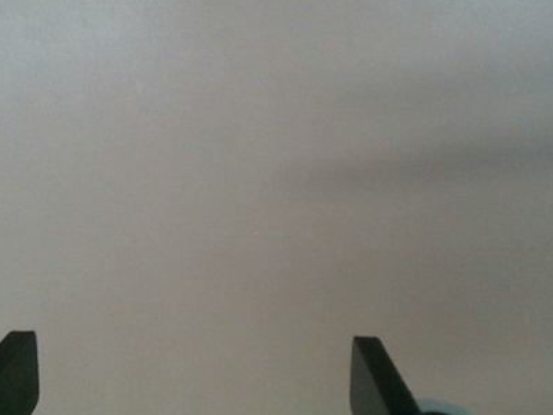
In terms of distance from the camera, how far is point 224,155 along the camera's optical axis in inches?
22.76

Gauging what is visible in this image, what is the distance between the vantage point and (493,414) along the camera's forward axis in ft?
2.250

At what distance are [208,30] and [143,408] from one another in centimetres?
45.6

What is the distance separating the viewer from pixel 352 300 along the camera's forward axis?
24.95 inches

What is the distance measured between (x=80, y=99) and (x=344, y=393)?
461 millimetres

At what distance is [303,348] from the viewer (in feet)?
2.124

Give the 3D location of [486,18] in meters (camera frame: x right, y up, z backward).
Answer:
(0.216, 0.196, -0.556)

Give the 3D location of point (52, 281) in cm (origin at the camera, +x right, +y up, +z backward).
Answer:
(-25.9, -8.6, -60.6)

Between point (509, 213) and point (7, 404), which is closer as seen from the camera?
point (7, 404)

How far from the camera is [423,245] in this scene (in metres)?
0.621

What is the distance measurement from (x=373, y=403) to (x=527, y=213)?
54.9cm

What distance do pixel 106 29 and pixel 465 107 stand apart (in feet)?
1.278

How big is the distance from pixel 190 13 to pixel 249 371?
41.8 cm

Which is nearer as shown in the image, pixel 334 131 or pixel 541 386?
pixel 334 131

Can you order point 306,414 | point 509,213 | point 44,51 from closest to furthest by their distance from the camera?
1. point 44,51
2. point 509,213
3. point 306,414

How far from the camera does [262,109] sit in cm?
56.6

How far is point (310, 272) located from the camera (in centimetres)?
62.1

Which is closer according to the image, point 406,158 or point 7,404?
point 7,404

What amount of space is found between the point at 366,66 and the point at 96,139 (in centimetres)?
30.0

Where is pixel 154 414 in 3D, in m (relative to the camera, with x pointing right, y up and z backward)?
(-0.150, -0.253, -0.661)

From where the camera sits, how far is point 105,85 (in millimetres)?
549

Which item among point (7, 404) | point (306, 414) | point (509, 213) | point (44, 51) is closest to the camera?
point (7, 404)

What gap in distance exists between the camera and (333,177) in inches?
23.31
